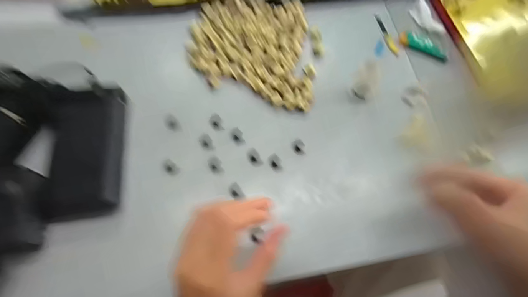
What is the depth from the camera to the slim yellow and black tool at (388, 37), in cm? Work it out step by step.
Edges: (374, 17), (398, 55)
True span across the line of sight ≈ 7.0 cm
Span in pixels = √((398 - 374)² + (55 - 17)²) = 45 px
Focal length ≈ 290 px
Distance = focal length × true span / span in pixels = 290 × 7.0 / 45 = 45.1 cm
